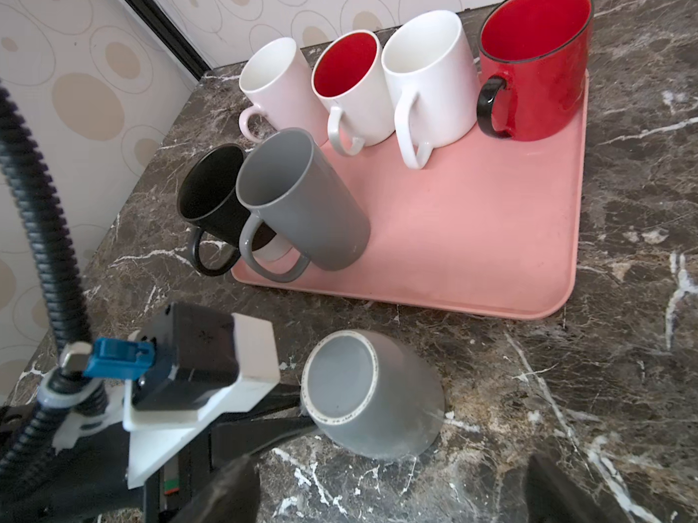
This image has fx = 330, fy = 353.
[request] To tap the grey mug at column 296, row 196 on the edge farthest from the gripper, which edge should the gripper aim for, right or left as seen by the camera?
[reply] left
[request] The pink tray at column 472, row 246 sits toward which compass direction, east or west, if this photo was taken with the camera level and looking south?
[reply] west
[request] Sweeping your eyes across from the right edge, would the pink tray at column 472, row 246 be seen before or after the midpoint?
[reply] before
